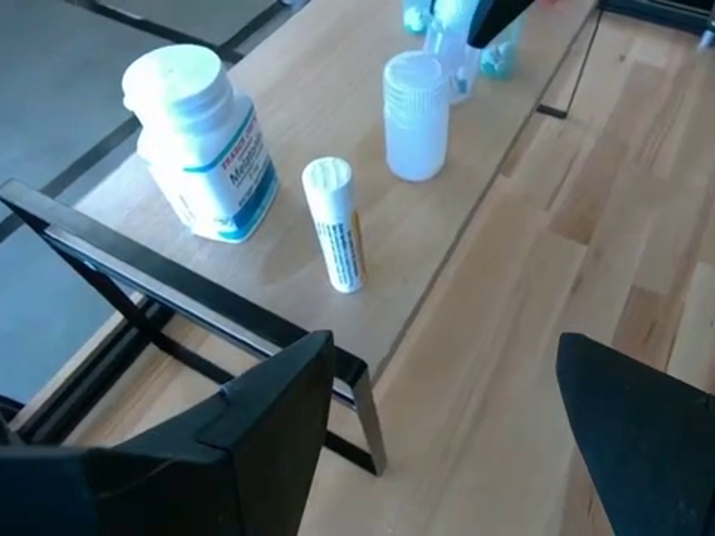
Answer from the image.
**A sideways reach starts at the slim white tube and ends at the large white bottle at <200, 146>. Which image direction is that, left or right?
(A) right (B) left**
(B) left

**After a top-bottom mirror of this image, would the large white bottle at <200, 146> sit in the right or left half?
(A) right (B) left**
(B) left

